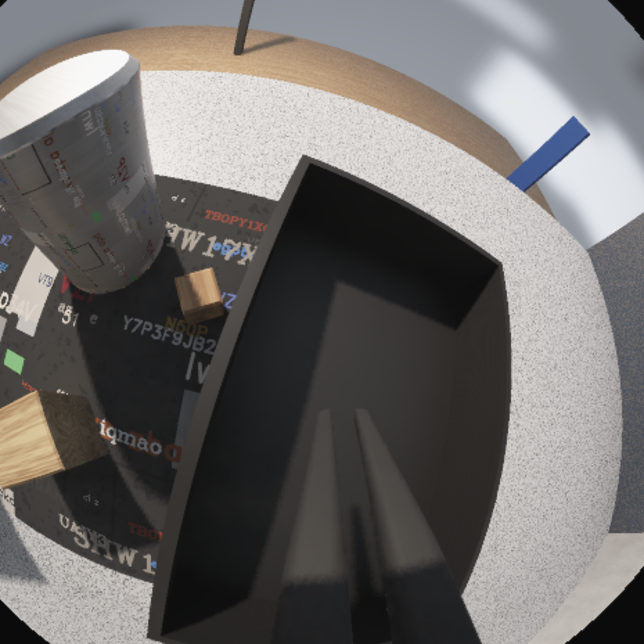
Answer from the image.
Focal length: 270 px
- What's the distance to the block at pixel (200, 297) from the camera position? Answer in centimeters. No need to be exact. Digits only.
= 12
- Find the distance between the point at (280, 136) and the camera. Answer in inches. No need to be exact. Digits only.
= 8
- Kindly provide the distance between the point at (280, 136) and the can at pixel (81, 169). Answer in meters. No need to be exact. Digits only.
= 0.20
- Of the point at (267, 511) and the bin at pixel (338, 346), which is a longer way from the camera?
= bin at pixel (338, 346)
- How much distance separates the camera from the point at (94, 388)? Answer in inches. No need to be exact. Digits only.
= 4
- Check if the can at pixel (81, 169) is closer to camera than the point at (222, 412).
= yes
